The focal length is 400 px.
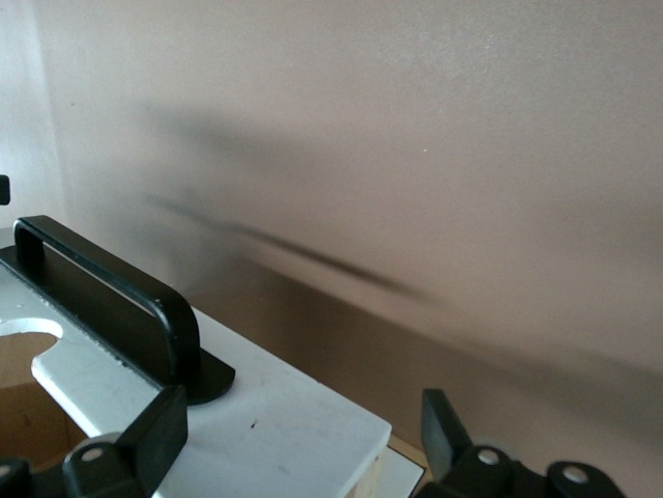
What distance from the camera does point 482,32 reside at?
0.20m

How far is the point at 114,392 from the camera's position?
0.526 ft

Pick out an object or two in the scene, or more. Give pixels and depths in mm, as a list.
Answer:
- light-wood drawer (280, 420): 156 mm

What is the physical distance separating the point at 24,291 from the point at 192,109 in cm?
19.9

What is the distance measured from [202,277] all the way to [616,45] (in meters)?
0.36

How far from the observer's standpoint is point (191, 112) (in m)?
0.35

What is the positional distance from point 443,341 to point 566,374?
0.233ft

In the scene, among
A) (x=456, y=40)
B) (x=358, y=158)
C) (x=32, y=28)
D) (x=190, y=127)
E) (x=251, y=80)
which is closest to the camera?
(x=456, y=40)

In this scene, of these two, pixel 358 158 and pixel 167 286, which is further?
pixel 358 158

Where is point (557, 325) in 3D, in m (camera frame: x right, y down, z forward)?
(0.124, 0.041, 0.220)

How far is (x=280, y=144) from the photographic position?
300 millimetres

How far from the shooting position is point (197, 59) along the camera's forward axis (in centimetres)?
32.8

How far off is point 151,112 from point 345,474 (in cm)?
36.7

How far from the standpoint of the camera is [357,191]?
10.70 inches

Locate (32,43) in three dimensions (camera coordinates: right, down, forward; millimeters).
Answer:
(-366, -252, 484)

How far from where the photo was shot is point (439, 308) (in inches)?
10.20

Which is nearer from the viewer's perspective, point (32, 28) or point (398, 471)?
point (398, 471)

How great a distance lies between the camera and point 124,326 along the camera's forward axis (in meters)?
0.19
